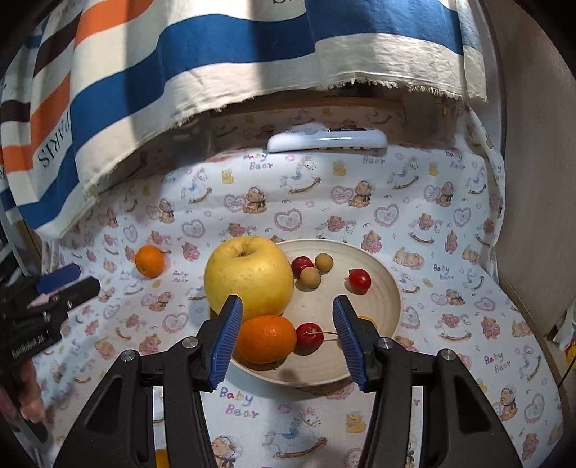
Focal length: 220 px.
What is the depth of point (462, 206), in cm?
24.9
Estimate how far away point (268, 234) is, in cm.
29.8
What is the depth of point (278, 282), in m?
0.180
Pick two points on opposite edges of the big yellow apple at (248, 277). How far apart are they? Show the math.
True size ≈ 7.9 cm
Edges: (204, 286), (291, 269)
Size in pixels = √((291 - 204)² + (286 - 269)²) = 89 px
